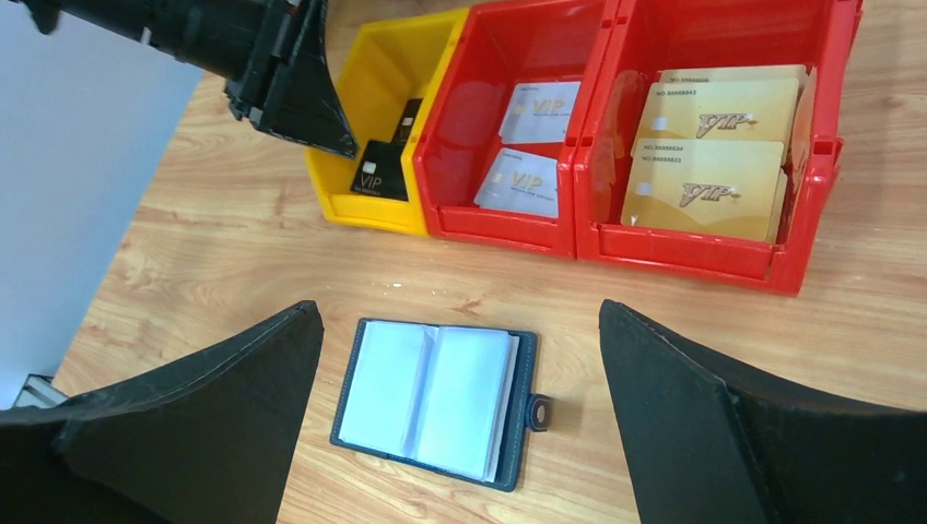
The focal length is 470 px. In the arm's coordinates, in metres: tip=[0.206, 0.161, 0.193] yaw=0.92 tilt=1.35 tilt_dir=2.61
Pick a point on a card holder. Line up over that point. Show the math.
Card holder: pixel (529, 406)
Going straight down, the gripper lands at: (586, 397)
Gap right in the picture ≈ -0.034 m
Gap up in the picture ≈ -0.005 m
Picture right, in the arm's axes = (cos(yaw), sin(yaw)) = (cos(0.92), sin(0.92)) = (0.606, 0.796)
Picture up, in the arm's axes = (-sin(yaw), cos(yaw)) = (-0.796, 0.606)
Move = gap right · picture right + gap up · picture up = -0.034 · (0.606, 0.796) + (-0.005) · (-0.796, 0.606) = (-0.017, -0.030) m
Goal = tip + move = (0.206, 0.161) + (-0.017, -0.030) = (0.189, 0.131) m
Length of the move = √((-0.017)² + (-0.030)²) = 0.034 m
Lined up before moving (within 0.02 m)? 0.034 ≥ 0.02, so no
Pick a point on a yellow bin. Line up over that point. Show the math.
Yellow bin: pixel (403, 48)
Going straight down, the gripper lands at: (586, 397)
Gap right in the picture ≈ -0.117 m
Gap up in the picture ≈ 0.311 m
Picture right, in the arm's axes = (cos(yaw), sin(yaw)) = (cos(0.92), sin(0.92)) = (0.606, 0.796)
Picture up, in the arm's axes = (-sin(yaw), cos(yaw)) = (-0.796, 0.606)
Move = gap right · picture right + gap up · picture up = -0.117 · (0.606, 0.796) + 0.311 · (-0.796, 0.606) = (-0.318, 0.095) m
Goal = tip + move = (0.206, 0.161) + (-0.318, 0.095) = (-0.112, 0.256) m
Length of the move = √((-0.318)² + 0.095²) = 0.332 m
Lined up before moving (within 0.02 m)? 0.332 ≥ 0.02, so no
